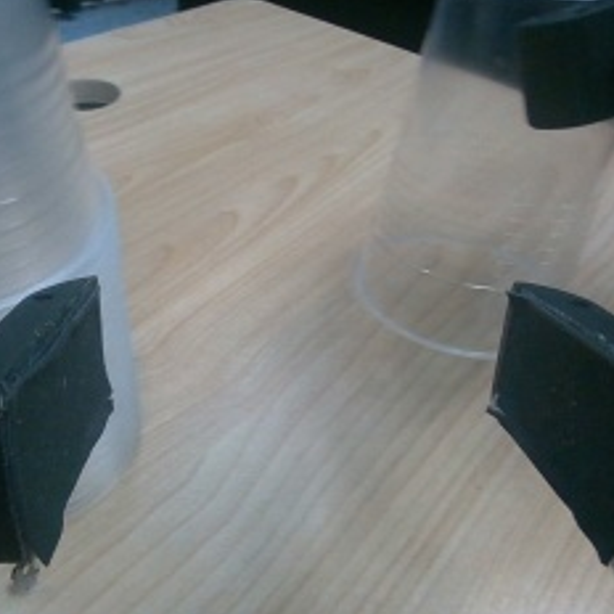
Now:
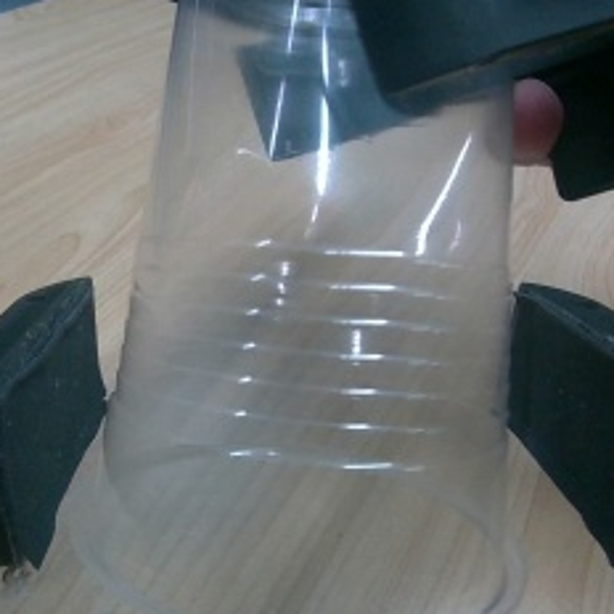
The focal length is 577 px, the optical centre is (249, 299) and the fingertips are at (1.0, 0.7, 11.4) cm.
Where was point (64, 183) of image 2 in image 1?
[221, 169]
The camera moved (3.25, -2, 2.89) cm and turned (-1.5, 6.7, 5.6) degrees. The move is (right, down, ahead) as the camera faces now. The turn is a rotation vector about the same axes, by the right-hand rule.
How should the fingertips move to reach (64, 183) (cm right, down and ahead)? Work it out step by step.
In image 1: (221, 169)
Lens distortion: small
With the camera's turn undone = (221, 169) rotated by (1.5, -6.7, -5.6) degrees = (139, 158)
Parallax in x = 139 - 64 = 75 px
Pixels from centre = 139 - 249 = -110 px
Depth = (focal length * move right - pixels from centre * move ahead) / parallax = (577 * 3.25 - (-110) * 2.89) / 75 = (1875.25 - (-317.9)) / 75 = 2193.15 / 75 = 29.2 cm
Right of the camera = (x - centre x) * depth / focal length = (64 - 249) * 29.2 / 577 = -9.4 cm
Down from the camera = (y - centre y) * depth / focal length = (183 - 299) * 29.2 / 577 = -5.9 cm
From the fingertips = (right, down, depth) - fingertips = (-9.4, -5.9, 29.2) - (1.0, 0.7, 11.4) = (-10.4, -6.6, 17.8) cm
Would closing now pinch that exact spot? no
